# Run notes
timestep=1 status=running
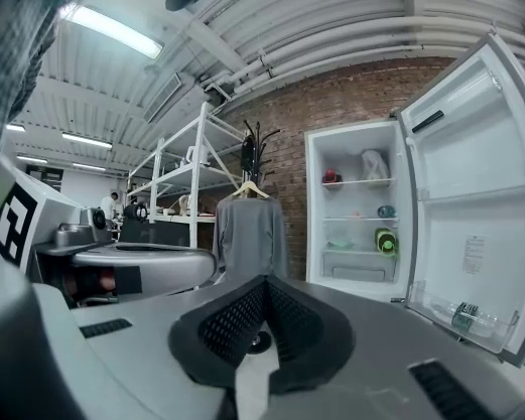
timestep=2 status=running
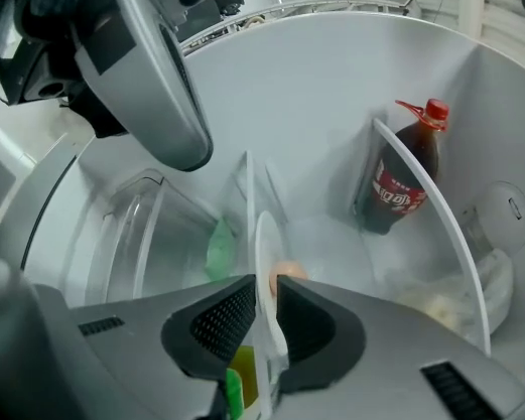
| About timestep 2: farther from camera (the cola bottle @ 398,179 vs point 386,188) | point 386,188 |
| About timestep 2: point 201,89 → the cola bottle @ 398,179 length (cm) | 29.0 |
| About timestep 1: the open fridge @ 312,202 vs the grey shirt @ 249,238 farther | grey shirt |
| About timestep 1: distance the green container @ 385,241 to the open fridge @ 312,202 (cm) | 41.7 |
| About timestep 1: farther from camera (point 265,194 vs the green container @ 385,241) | point 265,194 |
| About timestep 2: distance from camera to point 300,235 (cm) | 41.7 |
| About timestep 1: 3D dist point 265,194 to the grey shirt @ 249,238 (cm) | 30.7 |
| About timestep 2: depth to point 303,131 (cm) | 20.1 |
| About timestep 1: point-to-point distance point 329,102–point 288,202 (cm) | 104.0 |
